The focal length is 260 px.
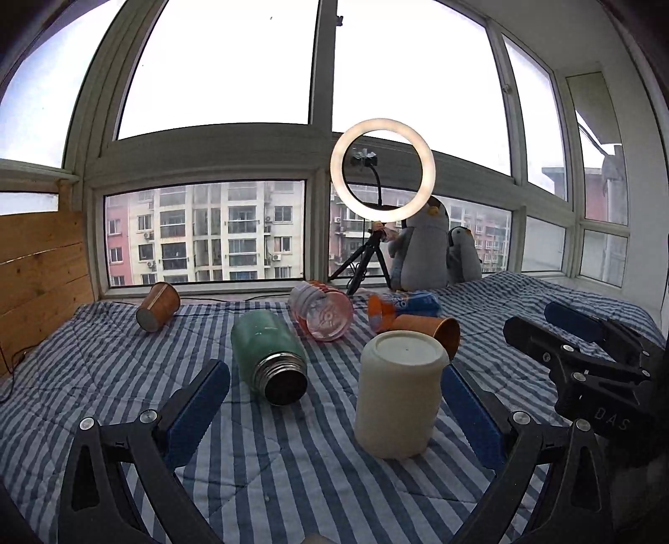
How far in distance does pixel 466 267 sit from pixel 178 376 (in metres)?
0.801

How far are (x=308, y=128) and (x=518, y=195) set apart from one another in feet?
2.977

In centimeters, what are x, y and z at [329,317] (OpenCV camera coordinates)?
(-0.9, 4.9, 39.5)

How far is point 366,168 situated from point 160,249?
613 mm

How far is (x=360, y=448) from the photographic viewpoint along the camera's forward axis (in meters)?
0.189

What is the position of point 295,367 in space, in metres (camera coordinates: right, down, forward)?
(-0.038, 0.078, 0.237)

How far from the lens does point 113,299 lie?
1.752 feet

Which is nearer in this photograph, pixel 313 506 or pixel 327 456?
pixel 313 506

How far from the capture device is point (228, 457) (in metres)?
0.167

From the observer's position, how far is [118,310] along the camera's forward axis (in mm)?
414

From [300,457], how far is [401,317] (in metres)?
0.244

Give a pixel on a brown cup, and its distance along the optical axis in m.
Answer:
[159,308], 0.379 m

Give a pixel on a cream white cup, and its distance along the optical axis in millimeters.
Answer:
(397, 393), 161 millimeters

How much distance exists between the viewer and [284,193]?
67.4cm

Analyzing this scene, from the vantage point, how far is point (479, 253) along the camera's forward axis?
92.8 cm

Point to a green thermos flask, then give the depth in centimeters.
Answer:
(268,356), 23.8 centimeters

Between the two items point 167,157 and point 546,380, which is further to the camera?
point 167,157

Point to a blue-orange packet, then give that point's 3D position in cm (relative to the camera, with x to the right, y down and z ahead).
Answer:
(402,306), at (10.9, 3.4, 41.5)

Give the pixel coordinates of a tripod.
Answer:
(359, 268)

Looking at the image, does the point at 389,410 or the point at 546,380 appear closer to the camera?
the point at 389,410

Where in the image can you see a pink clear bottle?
(322, 314)

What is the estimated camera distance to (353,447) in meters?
0.191

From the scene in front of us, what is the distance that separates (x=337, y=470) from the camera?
165 mm
